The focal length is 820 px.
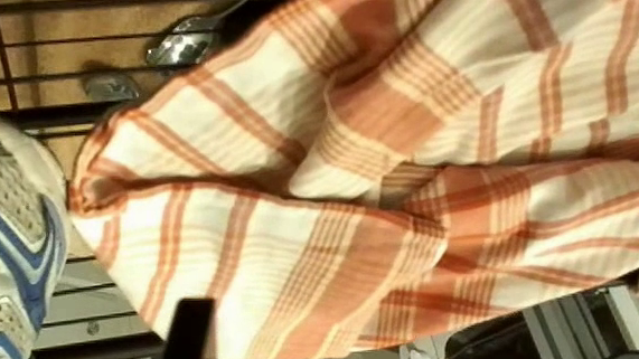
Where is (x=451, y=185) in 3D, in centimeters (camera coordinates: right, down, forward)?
(5.8, 0.3, 36.4)

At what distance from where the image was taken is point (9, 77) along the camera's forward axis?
62.1 cm

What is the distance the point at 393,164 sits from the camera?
336 mm

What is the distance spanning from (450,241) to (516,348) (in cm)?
98.7

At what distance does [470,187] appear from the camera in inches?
14.40

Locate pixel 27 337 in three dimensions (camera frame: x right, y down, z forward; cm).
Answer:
(-11.3, 6.1, 30.9)

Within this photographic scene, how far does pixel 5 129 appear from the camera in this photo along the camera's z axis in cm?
25.3

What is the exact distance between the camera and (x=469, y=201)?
0.365 meters

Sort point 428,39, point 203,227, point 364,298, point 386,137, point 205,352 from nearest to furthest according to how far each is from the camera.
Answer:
point 205,352 → point 428,39 → point 386,137 → point 203,227 → point 364,298

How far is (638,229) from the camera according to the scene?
38.6 centimetres

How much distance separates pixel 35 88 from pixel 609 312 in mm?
720

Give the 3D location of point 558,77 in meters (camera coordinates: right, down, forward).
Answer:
(0.096, -0.040, 0.339)

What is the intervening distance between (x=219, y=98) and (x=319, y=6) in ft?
0.167

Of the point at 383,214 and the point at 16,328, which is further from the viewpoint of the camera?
the point at 383,214

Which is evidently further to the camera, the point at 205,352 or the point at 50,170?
the point at 50,170

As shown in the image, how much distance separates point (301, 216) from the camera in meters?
0.351

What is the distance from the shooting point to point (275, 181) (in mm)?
351

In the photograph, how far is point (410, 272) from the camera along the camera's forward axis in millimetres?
373

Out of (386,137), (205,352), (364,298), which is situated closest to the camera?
(205,352)

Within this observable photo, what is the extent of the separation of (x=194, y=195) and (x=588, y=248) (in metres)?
0.189

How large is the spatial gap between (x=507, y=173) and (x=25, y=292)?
21.0 cm

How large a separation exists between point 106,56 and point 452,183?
38.8 centimetres
